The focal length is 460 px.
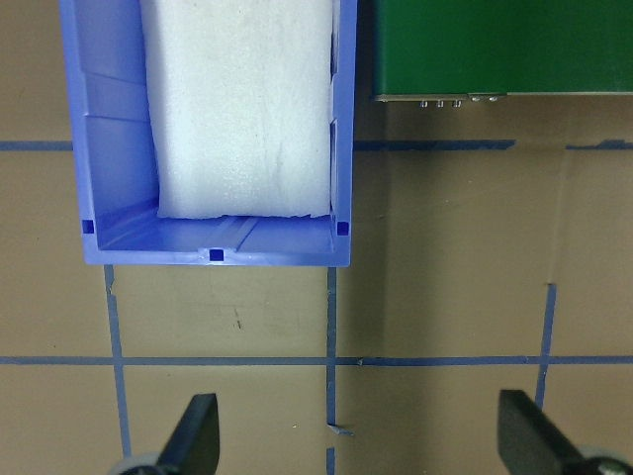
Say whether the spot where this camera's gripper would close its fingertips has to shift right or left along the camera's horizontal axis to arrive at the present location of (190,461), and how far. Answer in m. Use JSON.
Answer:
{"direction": "left", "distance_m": 0.045}

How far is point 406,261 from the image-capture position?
1.614 ft

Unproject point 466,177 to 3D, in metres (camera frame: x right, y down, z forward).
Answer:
(0.151, -0.063, 0.472)

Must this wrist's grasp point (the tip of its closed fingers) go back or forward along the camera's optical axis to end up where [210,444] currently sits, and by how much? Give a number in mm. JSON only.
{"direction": "back", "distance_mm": 25}

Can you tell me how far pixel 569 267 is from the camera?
1.623 feet

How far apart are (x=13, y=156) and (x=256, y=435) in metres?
0.401

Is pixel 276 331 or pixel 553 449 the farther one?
pixel 276 331

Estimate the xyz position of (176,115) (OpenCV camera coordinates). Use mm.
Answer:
(-132, -115, 426)

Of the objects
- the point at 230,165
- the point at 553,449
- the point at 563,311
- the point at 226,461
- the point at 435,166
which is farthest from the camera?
the point at 226,461

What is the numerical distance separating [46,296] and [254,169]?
0.275m

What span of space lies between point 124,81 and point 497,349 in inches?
18.27

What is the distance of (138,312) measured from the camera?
50.3 centimetres

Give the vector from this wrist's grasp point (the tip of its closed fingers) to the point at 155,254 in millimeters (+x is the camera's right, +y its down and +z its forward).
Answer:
(-135, -46, 184)

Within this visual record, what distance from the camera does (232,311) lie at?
1.650 feet

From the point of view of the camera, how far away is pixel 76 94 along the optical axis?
323mm

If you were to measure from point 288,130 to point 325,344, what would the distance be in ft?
0.781

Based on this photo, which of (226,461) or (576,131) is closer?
(576,131)

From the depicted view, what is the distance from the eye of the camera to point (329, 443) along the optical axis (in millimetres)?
541

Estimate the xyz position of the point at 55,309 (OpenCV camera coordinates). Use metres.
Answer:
(-0.288, 0.077, 0.502)

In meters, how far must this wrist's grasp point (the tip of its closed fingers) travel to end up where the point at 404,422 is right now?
0.415

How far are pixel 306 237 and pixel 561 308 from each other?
31.0cm

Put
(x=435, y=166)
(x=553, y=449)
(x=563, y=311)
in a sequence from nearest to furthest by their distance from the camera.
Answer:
(x=553, y=449)
(x=435, y=166)
(x=563, y=311)

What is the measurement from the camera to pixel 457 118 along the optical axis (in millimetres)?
459

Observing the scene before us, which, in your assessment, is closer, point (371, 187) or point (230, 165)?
point (230, 165)

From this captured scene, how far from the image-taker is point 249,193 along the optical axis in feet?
1.451

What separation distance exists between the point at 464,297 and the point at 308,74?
0.933 ft

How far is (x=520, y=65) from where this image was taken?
1.240 ft
